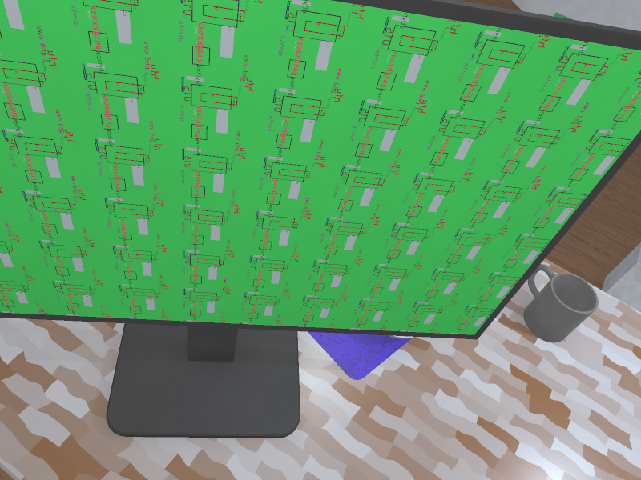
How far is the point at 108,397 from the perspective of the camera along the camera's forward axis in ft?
2.007

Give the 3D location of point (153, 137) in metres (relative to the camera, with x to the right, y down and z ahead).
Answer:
(-0.117, -0.072, 0.371)

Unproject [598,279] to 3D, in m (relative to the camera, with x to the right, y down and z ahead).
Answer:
(1.113, 0.159, 2.125)

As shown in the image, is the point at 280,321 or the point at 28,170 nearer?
the point at 28,170

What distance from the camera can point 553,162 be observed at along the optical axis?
412 mm

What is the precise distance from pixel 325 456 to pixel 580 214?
384 millimetres

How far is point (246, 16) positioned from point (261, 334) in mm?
460

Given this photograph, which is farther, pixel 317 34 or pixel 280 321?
pixel 280 321

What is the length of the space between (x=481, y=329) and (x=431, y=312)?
78 millimetres

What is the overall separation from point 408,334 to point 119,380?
339mm

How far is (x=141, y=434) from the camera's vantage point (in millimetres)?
584

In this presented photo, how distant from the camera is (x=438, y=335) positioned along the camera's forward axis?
616 mm

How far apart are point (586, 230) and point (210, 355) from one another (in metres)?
2.115

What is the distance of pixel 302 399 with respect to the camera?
2.147ft

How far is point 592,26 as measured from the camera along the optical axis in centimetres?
32.9

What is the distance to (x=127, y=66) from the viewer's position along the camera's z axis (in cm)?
32.8

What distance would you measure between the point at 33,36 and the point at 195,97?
0.097 meters

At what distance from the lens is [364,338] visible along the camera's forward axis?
2.388 feet

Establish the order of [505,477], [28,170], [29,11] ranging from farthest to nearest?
[505,477], [28,170], [29,11]

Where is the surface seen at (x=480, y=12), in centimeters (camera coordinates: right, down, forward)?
(9.5, -13.5, 31.5)

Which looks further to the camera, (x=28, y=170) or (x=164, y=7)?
(x=28, y=170)

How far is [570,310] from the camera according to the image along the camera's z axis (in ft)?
2.377

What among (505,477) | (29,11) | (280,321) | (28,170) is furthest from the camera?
(505,477)
